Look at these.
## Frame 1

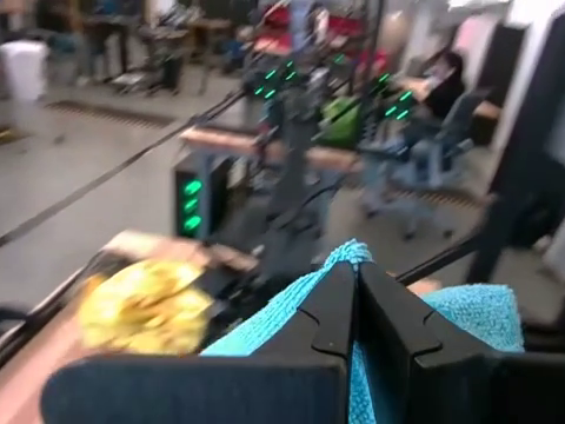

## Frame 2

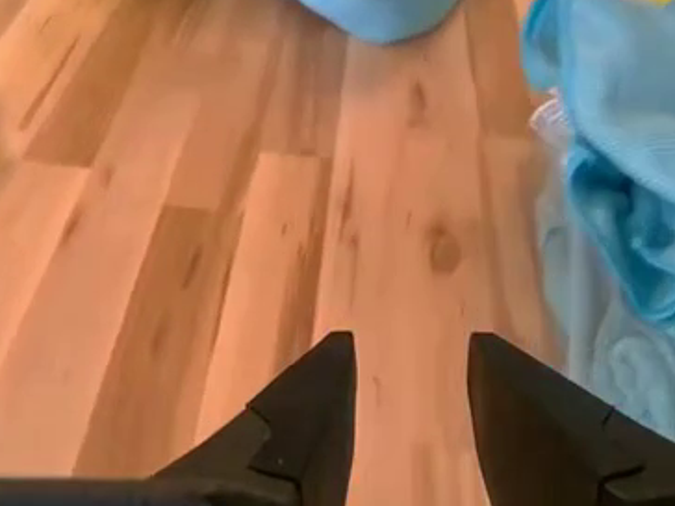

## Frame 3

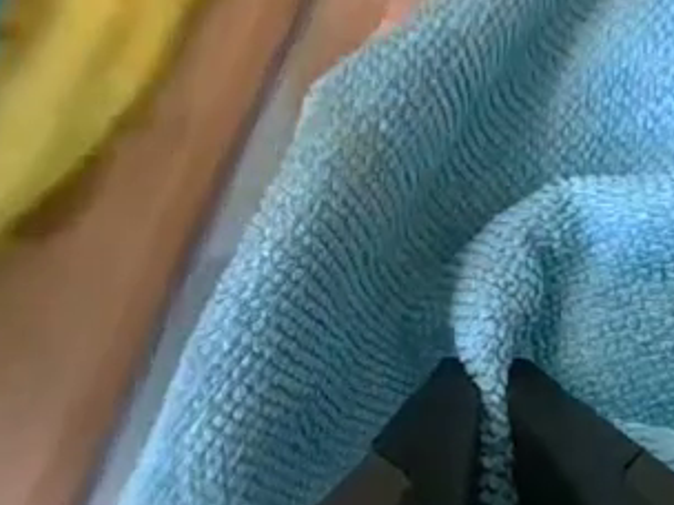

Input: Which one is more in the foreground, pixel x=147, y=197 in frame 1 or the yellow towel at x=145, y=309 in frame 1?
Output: the yellow towel at x=145, y=309 in frame 1
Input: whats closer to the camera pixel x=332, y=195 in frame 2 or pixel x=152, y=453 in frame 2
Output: pixel x=152, y=453 in frame 2
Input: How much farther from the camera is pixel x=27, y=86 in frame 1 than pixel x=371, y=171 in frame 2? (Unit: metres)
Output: 4.26 m
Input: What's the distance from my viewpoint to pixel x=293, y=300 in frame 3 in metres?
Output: approximately 0.10 m
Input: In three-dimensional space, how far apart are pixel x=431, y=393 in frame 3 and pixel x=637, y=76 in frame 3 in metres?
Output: approximately 0.07 m
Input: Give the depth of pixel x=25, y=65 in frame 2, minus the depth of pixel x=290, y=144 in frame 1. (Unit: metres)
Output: -0.20 m
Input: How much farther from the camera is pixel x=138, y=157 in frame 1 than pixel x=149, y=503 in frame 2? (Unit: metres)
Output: 3.73 m
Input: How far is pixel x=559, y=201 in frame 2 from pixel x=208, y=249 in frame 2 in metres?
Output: approximately 0.18 m
